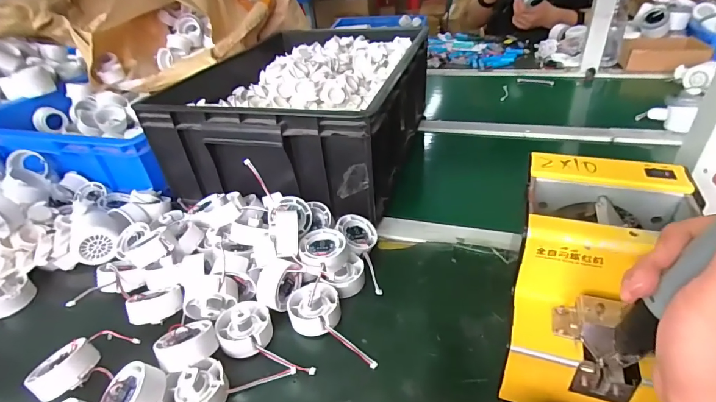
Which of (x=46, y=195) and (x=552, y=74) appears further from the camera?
(x=552, y=74)

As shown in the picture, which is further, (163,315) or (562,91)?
(562,91)

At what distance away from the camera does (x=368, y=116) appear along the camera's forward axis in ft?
1.449

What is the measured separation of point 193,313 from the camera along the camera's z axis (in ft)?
1.350

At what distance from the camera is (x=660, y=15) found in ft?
3.145

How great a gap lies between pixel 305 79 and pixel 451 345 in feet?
1.502

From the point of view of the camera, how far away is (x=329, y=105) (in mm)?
596

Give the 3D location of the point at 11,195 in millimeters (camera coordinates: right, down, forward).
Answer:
(-494, -7, 550)

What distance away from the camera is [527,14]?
1.187 m

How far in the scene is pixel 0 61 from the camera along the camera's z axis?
2.656ft

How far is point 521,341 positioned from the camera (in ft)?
0.949

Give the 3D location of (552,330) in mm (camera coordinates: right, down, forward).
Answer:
(147, 98, 291)

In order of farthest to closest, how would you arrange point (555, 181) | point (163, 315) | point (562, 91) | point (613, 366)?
point (562, 91) > point (163, 315) > point (555, 181) > point (613, 366)

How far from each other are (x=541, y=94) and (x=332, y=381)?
3.828 feet

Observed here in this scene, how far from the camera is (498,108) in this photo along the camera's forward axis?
4.445 feet

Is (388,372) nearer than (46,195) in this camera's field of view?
Yes

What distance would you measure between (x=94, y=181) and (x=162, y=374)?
0.433 metres

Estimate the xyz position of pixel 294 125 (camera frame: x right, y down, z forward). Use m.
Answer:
(-0.079, -0.095, 0.481)

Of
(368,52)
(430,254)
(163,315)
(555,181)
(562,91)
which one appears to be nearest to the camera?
(555,181)

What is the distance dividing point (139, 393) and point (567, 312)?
353 mm

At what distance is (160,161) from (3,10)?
95.0 centimetres

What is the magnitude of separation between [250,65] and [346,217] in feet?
1.631

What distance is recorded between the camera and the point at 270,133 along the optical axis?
479 millimetres
